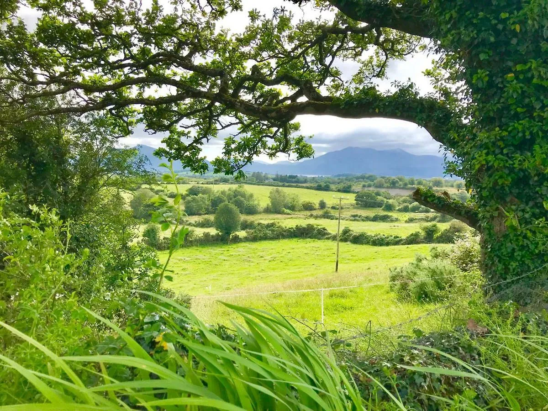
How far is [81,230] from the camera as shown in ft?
26.3

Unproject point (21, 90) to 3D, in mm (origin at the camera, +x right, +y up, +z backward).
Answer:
(-6064, 2755, -7797)

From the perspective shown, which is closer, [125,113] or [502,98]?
[502,98]

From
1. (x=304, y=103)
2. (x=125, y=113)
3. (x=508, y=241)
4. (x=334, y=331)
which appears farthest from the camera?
(x=125, y=113)

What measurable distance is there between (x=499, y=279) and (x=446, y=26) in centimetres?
306

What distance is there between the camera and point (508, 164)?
360 cm

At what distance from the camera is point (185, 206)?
5262 cm

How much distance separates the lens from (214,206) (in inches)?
2307

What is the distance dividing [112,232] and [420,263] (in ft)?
33.1

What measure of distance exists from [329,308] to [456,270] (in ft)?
21.2

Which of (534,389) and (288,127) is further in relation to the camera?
(288,127)

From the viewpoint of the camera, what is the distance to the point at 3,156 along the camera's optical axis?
7.21m

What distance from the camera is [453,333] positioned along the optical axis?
204 centimetres

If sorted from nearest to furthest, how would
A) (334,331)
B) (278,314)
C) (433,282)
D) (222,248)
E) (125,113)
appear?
1. (278,314)
2. (334,331)
3. (125,113)
4. (433,282)
5. (222,248)

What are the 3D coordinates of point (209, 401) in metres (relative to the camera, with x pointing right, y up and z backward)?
(-0.12, -0.35, -0.59)

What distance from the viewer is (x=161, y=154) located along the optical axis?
7.69 metres

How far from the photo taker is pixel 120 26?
20.9 feet

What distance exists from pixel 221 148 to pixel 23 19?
15.4 ft

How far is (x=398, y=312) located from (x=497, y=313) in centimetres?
503

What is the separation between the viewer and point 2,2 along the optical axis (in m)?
6.02

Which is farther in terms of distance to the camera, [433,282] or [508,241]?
[433,282]

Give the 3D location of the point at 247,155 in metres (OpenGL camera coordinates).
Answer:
(-0.65, 1.24, -8.04)

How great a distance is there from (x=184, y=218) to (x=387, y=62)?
26.7 ft
